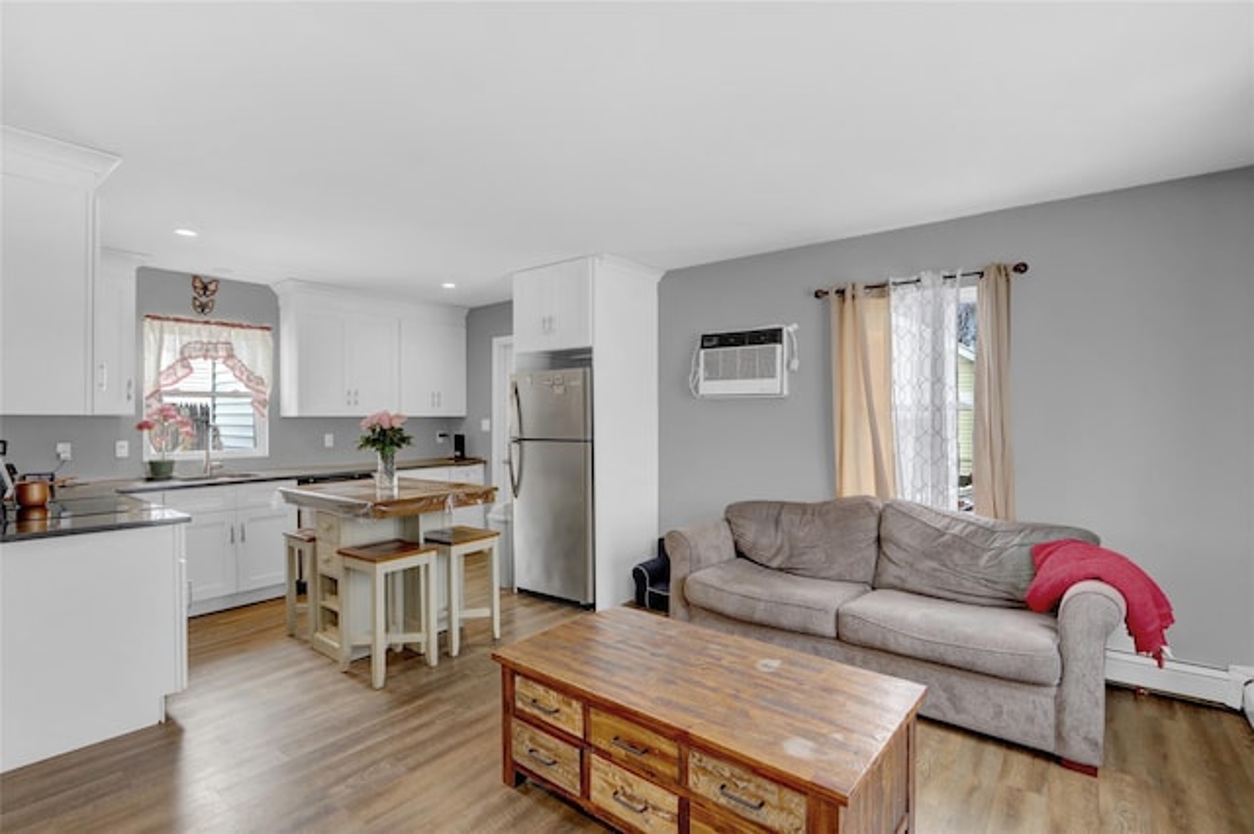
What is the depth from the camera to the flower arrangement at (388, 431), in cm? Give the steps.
Edges: (358, 437), (413, 437)
True size parallel to the image plane ~ 31.8 cm
Size in pixels = 413 - 358 = 55 px
Focal length ~ 590 px
Distance from the camera = focal length * true size / size in pixels = 590 * 31.8 / 55 = 341.1 cm
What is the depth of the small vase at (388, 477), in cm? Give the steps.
Edges: (383, 452), (388, 497)
True size parallel to the image plane ~ 26.9 cm
Size in pixels = sqrt((388 - 383)**2 + (497 - 452)**2) = 45 px
Distance from the camera = focal length * true size / size in pixels = 590 * 26.9 / 45 = 352.7 cm
